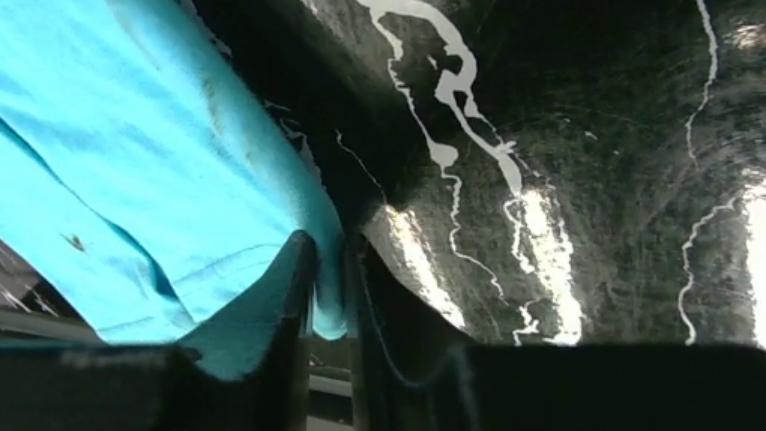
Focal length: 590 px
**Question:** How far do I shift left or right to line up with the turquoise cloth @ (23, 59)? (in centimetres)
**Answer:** 9.0 to the left

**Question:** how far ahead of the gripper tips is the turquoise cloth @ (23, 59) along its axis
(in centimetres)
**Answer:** 5.5

